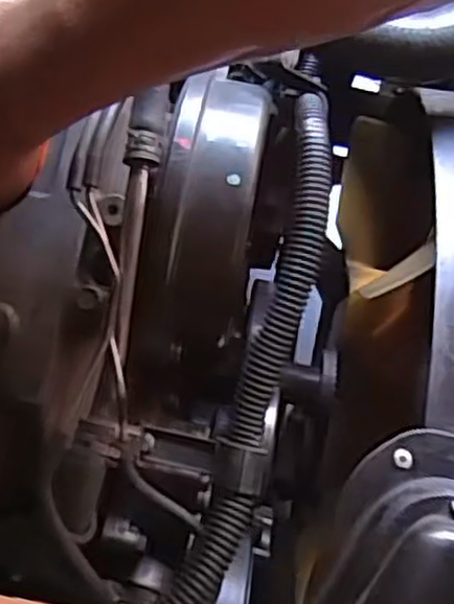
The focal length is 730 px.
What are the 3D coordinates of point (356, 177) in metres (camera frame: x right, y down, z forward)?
(0.104, -0.105, 0.602)

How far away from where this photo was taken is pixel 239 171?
0.371m

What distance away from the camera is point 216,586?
38.0 cm

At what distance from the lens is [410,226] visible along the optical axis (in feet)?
2.003

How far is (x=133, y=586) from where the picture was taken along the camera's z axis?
1.338ft

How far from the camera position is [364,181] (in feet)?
1.975

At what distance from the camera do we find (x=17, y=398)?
372 millimetres

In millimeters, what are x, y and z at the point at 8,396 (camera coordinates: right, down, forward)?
(-110, 46, 369)

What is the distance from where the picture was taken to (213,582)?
38.1 cm

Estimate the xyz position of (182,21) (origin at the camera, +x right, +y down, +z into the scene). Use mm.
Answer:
(-15, -100, 246)

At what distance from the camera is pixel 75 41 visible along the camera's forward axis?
25.4 centimetres

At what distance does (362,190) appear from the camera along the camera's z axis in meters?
0.604
